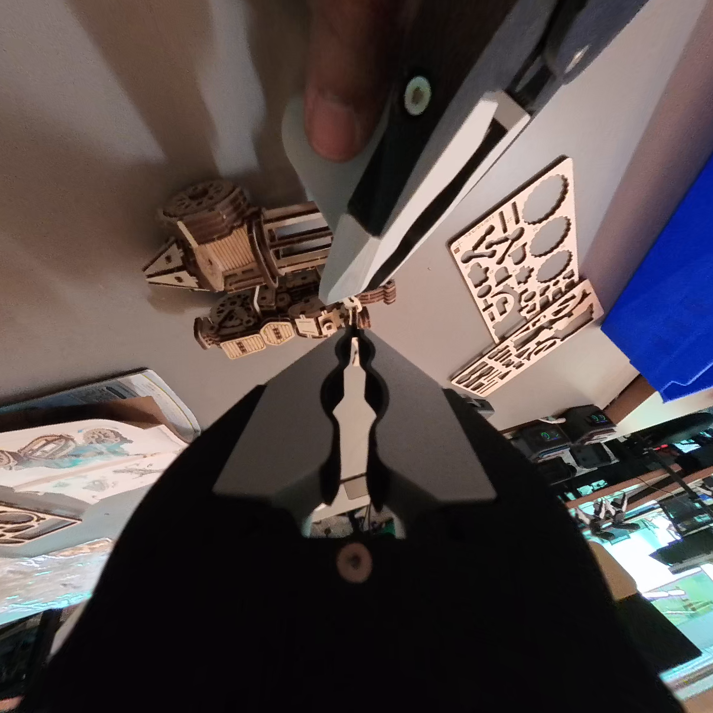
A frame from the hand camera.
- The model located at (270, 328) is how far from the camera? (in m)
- 0.174 metres
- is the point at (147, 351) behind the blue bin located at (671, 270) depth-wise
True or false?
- false
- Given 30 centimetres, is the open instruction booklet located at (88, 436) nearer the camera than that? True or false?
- true
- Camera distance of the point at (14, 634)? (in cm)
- 281.2 centimetres
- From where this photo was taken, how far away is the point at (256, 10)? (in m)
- 0.119 metres
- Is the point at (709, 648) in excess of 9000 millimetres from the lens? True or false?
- false
